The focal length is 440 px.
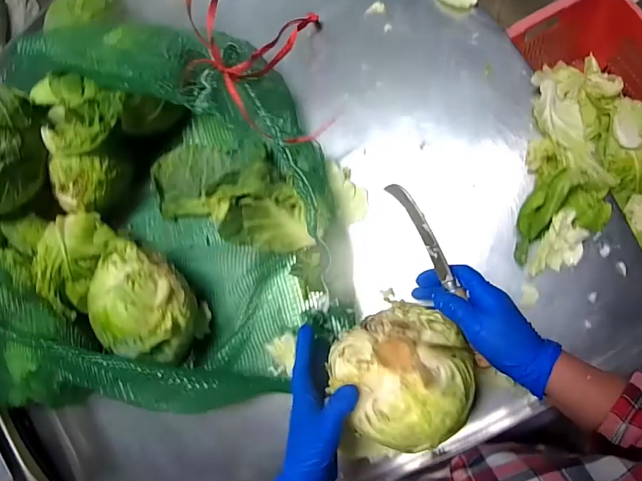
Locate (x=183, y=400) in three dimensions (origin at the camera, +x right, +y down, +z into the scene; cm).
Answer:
(-16.4, 18.6, 46.7)

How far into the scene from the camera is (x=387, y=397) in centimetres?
34.6

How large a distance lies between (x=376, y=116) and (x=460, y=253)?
201 millimetres

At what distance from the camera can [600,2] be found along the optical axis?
0.637 metres

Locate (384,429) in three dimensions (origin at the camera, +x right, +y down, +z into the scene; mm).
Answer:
(50, 163, 348)

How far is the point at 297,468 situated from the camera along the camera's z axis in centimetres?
36.1

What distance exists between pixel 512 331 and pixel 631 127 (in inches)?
27.91

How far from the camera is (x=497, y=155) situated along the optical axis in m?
0.479

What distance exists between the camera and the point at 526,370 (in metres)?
0.327

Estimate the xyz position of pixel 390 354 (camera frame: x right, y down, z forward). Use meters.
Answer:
(0.057, 0.097, 0.360)

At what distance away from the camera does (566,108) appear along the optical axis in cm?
45.9

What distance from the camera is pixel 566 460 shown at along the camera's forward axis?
0.223m

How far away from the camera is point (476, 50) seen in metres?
0.497

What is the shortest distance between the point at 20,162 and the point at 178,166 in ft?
0.733

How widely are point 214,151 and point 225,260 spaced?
142mm

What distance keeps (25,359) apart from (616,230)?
76.0 cm

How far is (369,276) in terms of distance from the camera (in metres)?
0.507

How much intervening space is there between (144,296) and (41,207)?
9.97 inches
